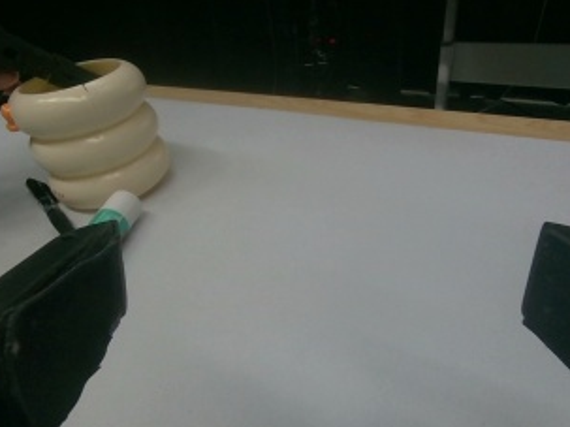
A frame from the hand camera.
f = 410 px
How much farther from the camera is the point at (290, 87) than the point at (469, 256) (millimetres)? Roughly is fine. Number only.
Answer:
1459
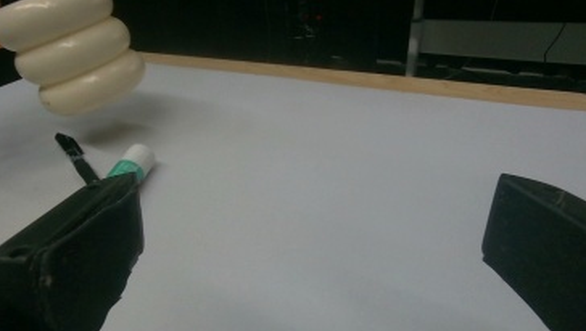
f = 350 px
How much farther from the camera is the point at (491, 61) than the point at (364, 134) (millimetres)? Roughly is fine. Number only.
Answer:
1475
